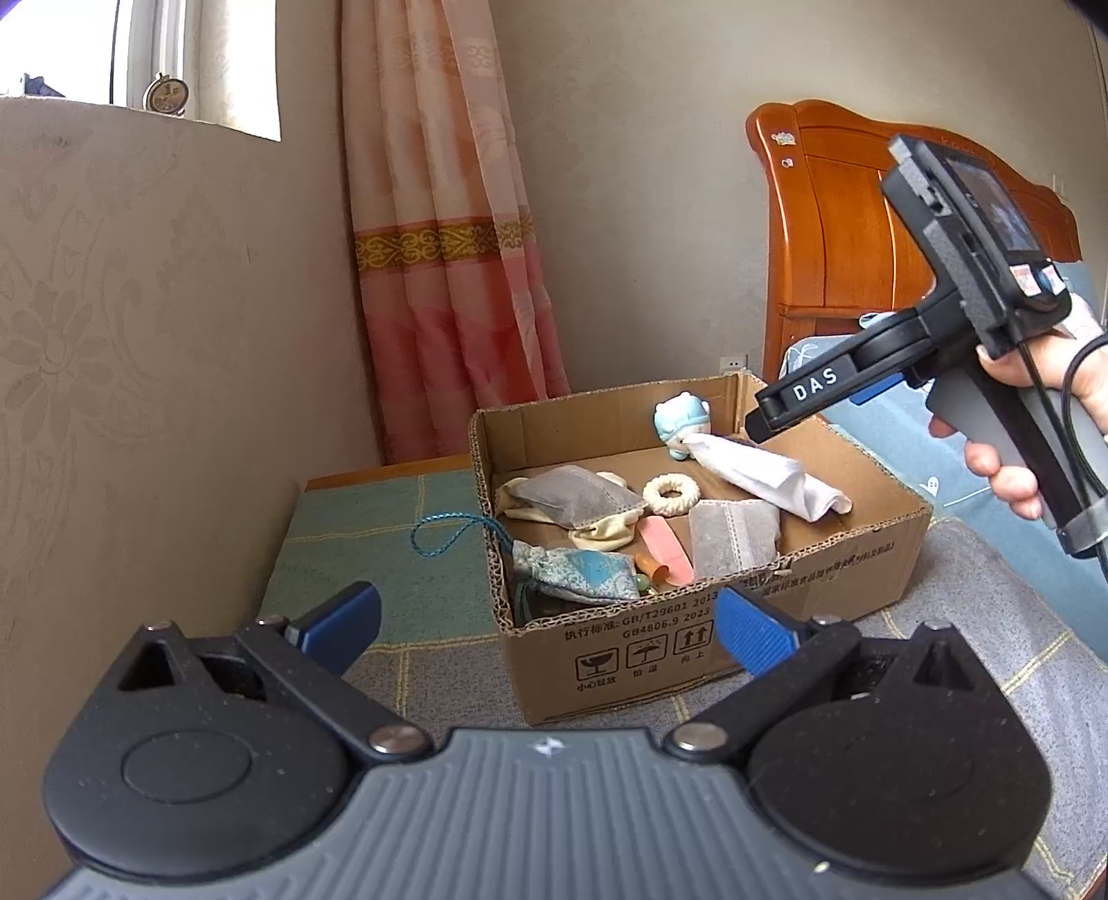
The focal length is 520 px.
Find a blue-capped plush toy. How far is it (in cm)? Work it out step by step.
Location: (683, 414)
Edges: (660, 437), (708, 413)
Size in the image = sqrt((708 - 660)**2 + (437 - 413)**2) = 54 px
Real size ~ 4.6 cm
Depth = focal length * real size / size in the image = 520 * 4.6 / 54 = 44.3 cm
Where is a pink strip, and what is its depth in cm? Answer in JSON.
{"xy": [659, 538], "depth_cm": 33.3}
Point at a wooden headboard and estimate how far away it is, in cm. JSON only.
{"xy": [844, 257], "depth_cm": 105.8}
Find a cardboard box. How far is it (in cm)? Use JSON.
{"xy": [848, 567], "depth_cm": 23.7}
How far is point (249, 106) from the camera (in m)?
0.396
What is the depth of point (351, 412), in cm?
69.9
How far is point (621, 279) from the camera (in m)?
1.210
